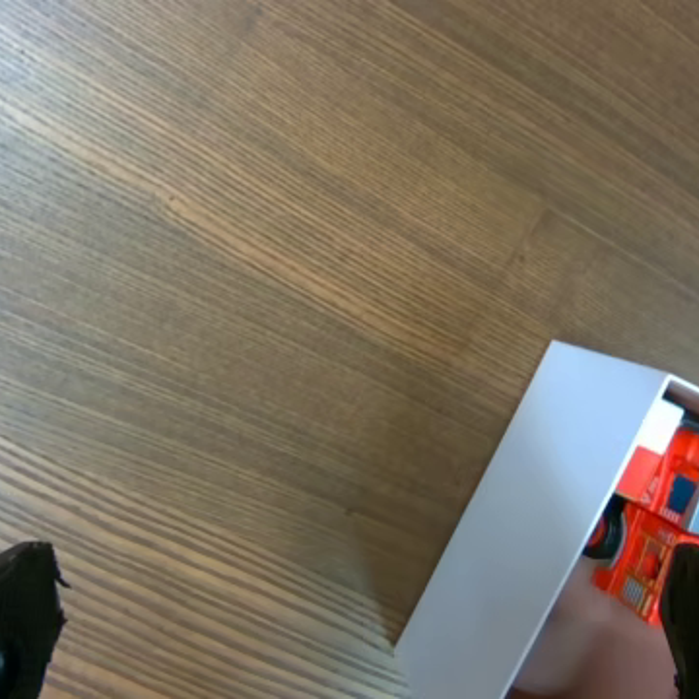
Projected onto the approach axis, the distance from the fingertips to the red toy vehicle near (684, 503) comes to 0.16 metres.
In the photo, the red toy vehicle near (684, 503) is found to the right of the gripper.
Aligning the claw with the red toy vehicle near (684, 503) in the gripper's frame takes 0.15 metres right and 0.12 metres down.
